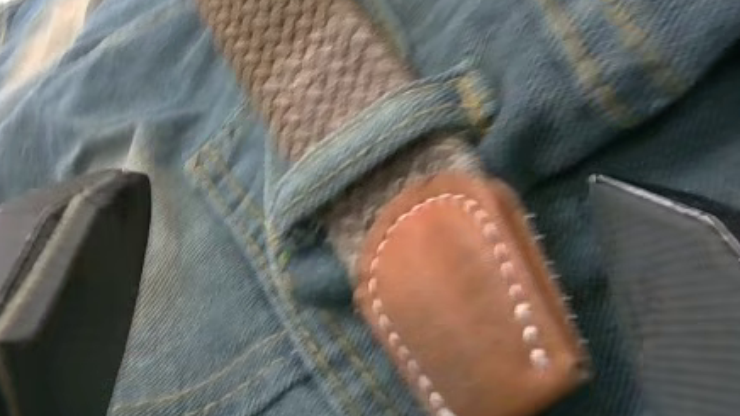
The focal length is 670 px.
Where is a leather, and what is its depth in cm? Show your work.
Position in the image: (459, 297)
Edge pixels: (383, 346), (546, 265)
Span in pixels = √((546 − 383)² + (346 − 265)²) = 182 px
Physical span ≈ 2.8 cm
Depth = focal length × physical span / span in pixels = 670 × 2.8 / 182 = 10.3 cm
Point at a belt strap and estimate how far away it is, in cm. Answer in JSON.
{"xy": [308, 53], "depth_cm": 13.7}
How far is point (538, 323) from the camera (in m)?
0.091
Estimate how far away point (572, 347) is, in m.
0.089
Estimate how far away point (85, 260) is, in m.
0.073
